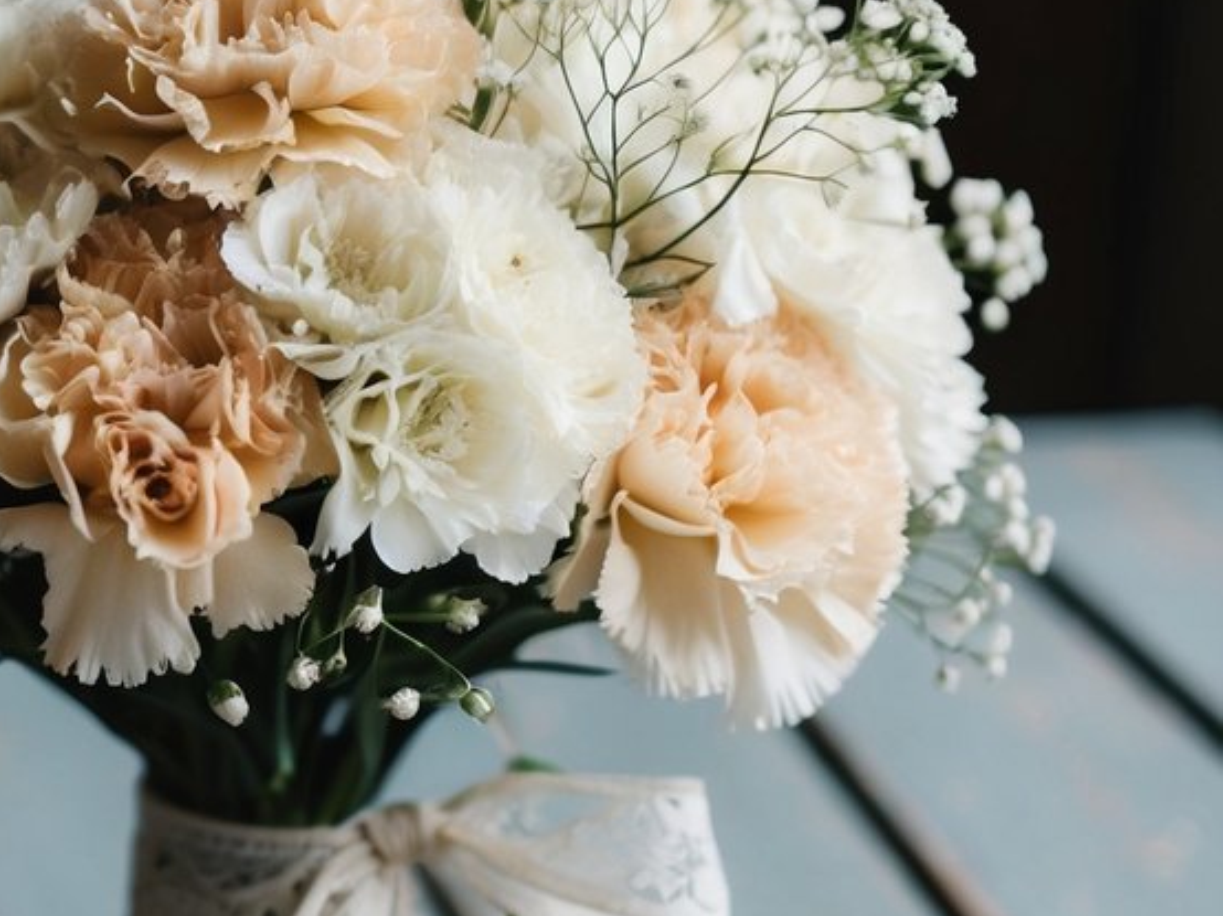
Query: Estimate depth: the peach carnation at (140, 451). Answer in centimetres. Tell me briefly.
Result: It's about 63.0 cm away.
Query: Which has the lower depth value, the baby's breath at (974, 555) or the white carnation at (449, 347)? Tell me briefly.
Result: That would be the white carnation.
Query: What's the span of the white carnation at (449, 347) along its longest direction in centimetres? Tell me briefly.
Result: 6.6 cm or so.
